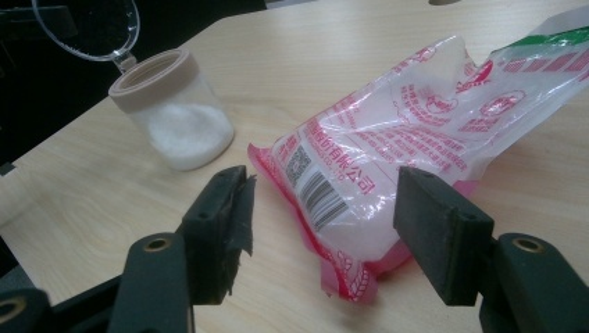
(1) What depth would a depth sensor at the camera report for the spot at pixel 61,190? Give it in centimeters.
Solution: 36.4 cm from the camera.
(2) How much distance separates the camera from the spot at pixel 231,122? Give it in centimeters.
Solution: Approximately 31.5 cm.
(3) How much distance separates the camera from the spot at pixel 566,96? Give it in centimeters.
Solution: Looks like 13.6 cm.
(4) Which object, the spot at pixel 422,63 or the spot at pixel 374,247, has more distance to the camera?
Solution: That's the spot at pixel 422,63.
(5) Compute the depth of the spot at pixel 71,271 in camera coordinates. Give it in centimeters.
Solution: That's 25.0 cm.
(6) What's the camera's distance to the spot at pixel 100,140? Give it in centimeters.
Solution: The depth is 43.3 cm.
